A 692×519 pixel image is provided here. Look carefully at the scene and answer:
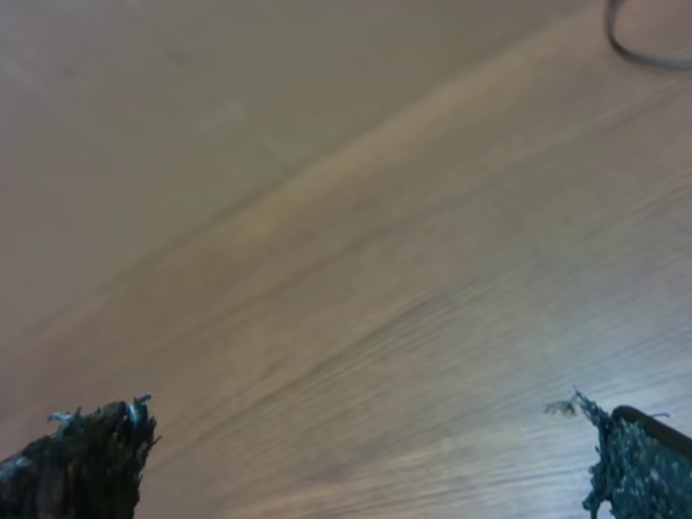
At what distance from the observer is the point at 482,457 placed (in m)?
0.311

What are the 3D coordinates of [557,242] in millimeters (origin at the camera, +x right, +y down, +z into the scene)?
(165, -13, 353)

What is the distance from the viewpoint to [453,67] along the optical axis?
1.664 feet

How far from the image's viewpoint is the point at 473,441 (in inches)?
12.58

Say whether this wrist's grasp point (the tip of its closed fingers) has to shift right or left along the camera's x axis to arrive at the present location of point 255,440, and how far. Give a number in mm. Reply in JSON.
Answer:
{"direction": "left", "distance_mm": 87}

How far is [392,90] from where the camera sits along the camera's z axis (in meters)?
0.525

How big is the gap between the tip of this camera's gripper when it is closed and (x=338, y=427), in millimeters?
310

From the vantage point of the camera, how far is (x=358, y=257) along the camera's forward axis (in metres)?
0.467

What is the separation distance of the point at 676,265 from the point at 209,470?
42.3cm

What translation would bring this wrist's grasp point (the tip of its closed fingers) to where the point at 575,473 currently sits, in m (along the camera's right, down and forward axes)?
(0.134, 0.097, 0.180)

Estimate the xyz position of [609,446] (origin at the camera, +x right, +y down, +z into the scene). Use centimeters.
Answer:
(5.3, 3.8, 9.0)

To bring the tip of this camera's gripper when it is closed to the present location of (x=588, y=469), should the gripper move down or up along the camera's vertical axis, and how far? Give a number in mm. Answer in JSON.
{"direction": "down", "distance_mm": 93}

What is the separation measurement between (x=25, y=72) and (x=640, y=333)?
1.949ft

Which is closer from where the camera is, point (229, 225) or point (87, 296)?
point (229, 225)

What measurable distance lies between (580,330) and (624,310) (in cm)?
3.2

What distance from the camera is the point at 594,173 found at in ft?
1.188

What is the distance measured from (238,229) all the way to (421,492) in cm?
40.0

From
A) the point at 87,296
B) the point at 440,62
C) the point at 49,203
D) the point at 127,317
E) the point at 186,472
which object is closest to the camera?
the point at 186,472

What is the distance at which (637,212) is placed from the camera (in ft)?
1.075

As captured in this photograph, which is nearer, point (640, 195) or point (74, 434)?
point (74, 434)

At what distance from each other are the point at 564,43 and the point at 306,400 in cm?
42.4

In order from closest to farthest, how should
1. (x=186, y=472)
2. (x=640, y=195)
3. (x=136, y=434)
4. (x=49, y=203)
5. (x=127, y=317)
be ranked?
1. (x=136, y=434)
2. (x=640, y=195)
3. (x=186, y=472)
4. (x=49, y=203)
5. (x=127, y=317)

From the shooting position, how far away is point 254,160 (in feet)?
1.920

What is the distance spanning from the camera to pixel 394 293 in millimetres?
420

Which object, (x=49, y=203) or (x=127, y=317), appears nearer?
(x=49, y=203)

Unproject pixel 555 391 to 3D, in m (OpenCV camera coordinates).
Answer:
(0.141, 0.089, 0.304)

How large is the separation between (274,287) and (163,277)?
0.730ft
